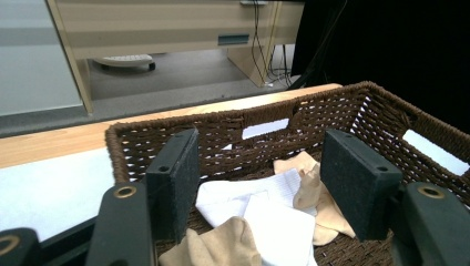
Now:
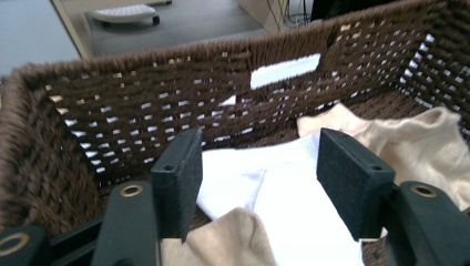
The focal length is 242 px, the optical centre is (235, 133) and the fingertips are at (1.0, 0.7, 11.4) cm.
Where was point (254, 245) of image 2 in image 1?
[243, 239]
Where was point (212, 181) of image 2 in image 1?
[213, 201]
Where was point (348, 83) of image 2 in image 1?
[309, 137]
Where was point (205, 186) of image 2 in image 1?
[208, 204]
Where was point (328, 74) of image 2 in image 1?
[294, 131]
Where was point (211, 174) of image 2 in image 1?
[212, 197]
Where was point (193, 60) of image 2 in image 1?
[208, 122]
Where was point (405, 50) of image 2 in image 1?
[347, 116]
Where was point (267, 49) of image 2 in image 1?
[254, 115]
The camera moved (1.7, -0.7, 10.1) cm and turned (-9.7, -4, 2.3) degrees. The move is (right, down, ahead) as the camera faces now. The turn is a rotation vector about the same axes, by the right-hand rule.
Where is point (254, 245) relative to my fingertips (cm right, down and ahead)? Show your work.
Match in image 1: (243, 239)
Lens distortion: small
Without the rotation = (243, 239) rotated by (9.7, 4, -2.3) degrees = (262, 193)
Shift in y = 193 - 245 = -52 px
Pixels from centre = 193 - 133 = 60 px
Depth = (focal length * move down - pixels from centre * move ahead) / shift = (242 * (-0.7) - 60 * 10.1) / (-52) = (-169.4 - 606) / (-52) = -775.4 / (-52) = 14.9 cm
Right of the camera = (x - centre x) * depth / focal length = (254 - 235) * 14.9 / 242 = 1.2 cm
Down from the camera = (y - centre y) * depth / focal length = (245 - 133) * 14.9 / 242 = 6.9 cm
From the fingertips = (right, down, depth) - fingertips = (1.2, 6.9, 14.9) - (1.0, 0.7, 11.4) = (0.2, 6.2, 3.5) cm
Between the fingers? no
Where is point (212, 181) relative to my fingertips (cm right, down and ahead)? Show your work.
Match in image 1: (213, 201)
Lens distortion: small
Without the rotation = (213, 201) rotated by (9.7, 4, -2.3) degrees = (232, 159)
Shift in y = 159 - 181 = -22 px
Pixels from centre = 159 - 133 = 26 px
Depth = (focal length * move down - pixels from centre * move ahead) / shift = (242 * (-0.7) - 26 * 10.1) / (-22) = (-169.4 - 262.6) / (-22) = -432 / (-22) = 19.6 cm
Right of the camera = (x - centre x) * depth / focal length = (212 - 235) * 19.6 / 242 = -1.9 cm
Down from the camera = (y - centre y) * depth / focal length = (181 - 133) * 19.6 / 242 = 3.9 cm
From the fingertips = (right, down, depth) - fingertips = (-1.9, 3.9, 19.6) - (1.0, 0.7, 11.4) = (-2.9, 3.2, 8.2) cm
Between the fingers? no
